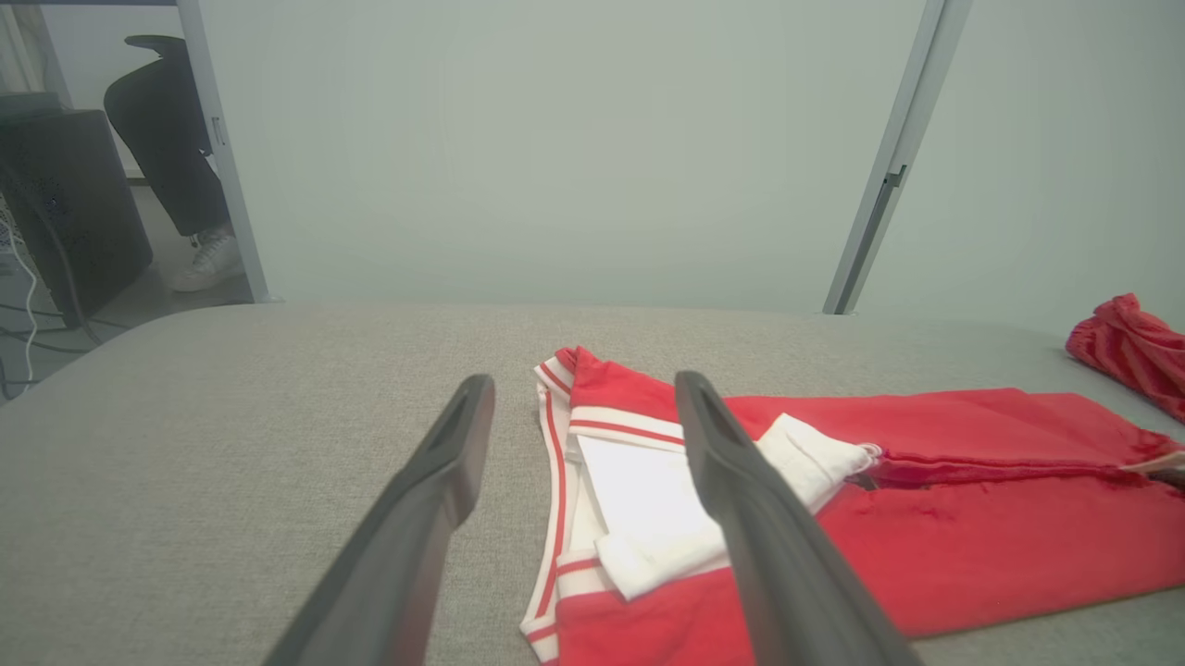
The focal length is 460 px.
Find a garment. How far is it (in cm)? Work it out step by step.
Location: (150, 100)
Endpoints: (140, 67), (196, 233)
Size in the image = sqrt((196 - 140)^2 + (233 - 67)^2) = 175 px
Real size ≈ 44.2 cm
Depth = focal length * real size / size in the image = 460 * 44.2 / 175 = 116.2 cm
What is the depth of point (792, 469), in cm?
20.9
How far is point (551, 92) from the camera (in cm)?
62.1
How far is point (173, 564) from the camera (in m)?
0.193
